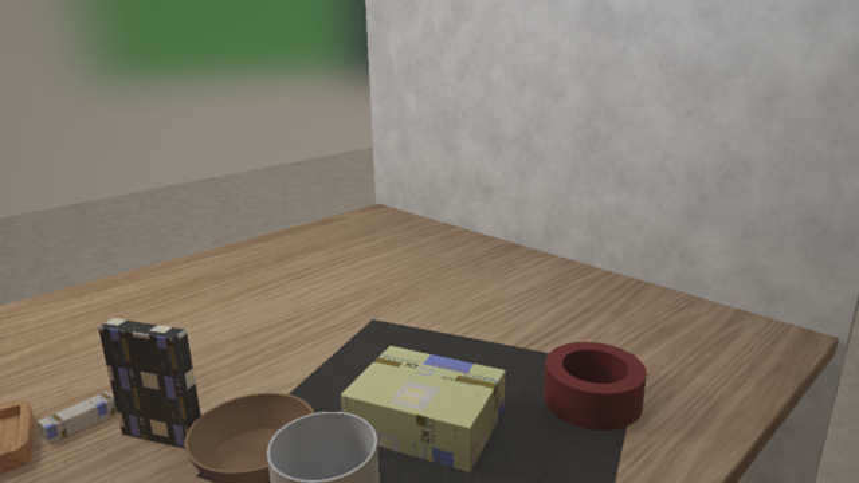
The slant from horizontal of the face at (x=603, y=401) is 90 degrees.
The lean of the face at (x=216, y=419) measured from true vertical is 20 degrees.
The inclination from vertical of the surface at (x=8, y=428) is 90 degrees.
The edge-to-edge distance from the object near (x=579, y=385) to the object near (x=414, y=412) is 5 centimetres.
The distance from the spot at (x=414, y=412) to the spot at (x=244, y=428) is 20 centimetres.
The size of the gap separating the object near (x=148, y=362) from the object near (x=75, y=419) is 4 centimetres.
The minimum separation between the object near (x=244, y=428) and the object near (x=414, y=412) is 3 centimetres.
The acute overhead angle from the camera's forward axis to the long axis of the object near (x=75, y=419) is 41 degrees.
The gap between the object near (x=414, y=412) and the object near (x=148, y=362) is 15 centimetres.
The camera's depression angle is 20 degrees.
